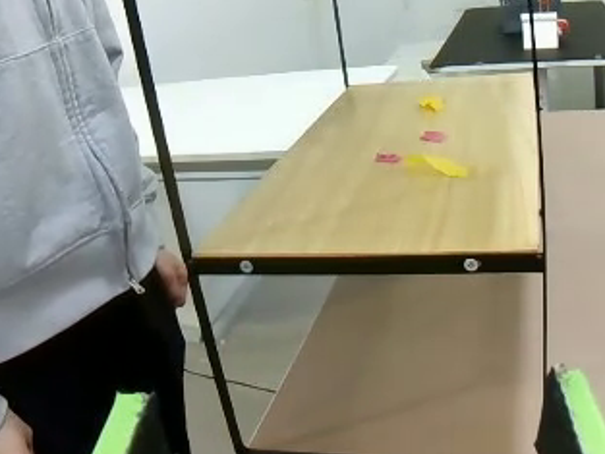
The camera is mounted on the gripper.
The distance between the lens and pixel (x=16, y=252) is 0.596 m.
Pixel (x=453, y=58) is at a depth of 1.965 m.
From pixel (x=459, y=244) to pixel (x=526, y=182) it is 0.090 m.
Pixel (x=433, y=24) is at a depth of 3.475 m.
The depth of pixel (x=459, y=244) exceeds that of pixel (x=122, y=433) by 0.242 m.
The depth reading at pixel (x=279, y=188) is 0.480 m.
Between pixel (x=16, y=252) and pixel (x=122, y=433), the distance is 0.525 m.
